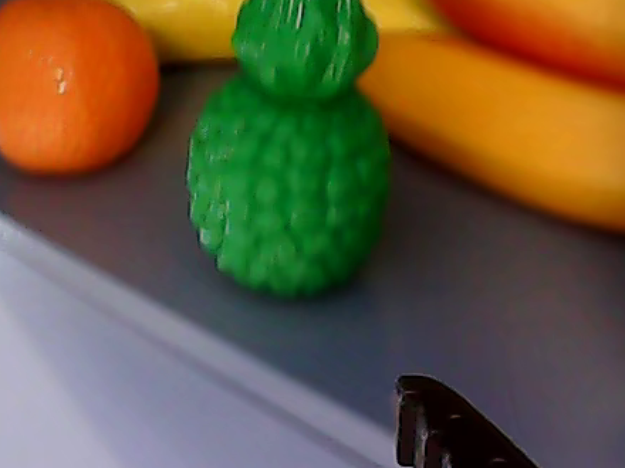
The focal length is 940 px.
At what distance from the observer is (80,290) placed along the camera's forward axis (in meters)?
0.235

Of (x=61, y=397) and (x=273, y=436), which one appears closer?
(x=273, y=436)

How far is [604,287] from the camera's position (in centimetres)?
20.3

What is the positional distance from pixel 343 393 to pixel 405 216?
0.217ft

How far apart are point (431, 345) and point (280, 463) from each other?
0.043 meters

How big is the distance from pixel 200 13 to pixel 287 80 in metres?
0.149

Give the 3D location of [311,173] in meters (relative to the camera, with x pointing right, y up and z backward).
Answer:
(0.000, 0.012, -0.182)

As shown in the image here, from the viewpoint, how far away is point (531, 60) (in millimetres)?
234

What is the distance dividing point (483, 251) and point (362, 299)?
0.033 metres

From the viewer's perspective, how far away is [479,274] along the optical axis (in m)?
0.210

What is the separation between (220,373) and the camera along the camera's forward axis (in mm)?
202

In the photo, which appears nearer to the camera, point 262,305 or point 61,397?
point 262,305

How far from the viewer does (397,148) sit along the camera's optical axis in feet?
0.865

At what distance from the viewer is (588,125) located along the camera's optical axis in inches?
8.45

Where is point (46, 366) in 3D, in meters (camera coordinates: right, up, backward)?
(-0.081, -0.041, -0.281)

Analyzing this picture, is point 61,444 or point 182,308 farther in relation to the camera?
point 61,444

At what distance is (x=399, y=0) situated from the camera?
0.278 meters

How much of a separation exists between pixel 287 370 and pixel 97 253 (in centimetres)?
6.9

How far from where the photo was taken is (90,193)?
0.258 metres

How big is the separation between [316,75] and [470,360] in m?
0.064

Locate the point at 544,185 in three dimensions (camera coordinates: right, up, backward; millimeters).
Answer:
(55, 12, -219)
